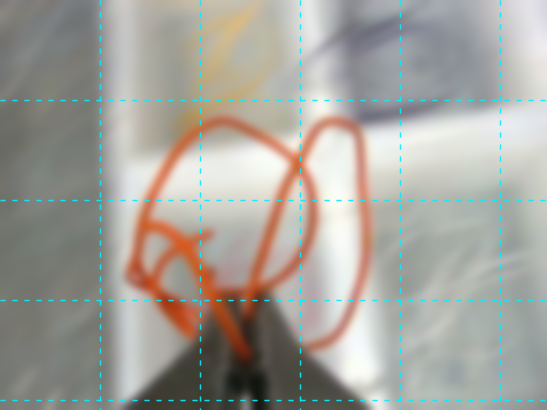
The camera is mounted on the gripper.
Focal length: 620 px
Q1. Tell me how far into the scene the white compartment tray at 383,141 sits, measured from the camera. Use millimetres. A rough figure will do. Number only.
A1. 329

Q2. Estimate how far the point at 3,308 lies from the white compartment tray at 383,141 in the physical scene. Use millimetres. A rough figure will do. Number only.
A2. 271

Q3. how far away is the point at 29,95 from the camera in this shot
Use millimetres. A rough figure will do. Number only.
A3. 456

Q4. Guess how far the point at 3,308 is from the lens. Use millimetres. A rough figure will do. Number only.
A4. 405

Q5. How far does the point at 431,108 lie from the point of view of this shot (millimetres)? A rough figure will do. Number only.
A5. 412

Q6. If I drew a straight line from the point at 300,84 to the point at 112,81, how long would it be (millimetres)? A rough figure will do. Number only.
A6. 107

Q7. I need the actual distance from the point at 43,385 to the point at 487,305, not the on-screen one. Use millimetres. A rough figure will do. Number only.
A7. 282

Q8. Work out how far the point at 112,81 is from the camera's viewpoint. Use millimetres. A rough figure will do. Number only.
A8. 354

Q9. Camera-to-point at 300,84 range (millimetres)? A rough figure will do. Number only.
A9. 356

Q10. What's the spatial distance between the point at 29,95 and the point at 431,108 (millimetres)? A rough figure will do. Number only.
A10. 289

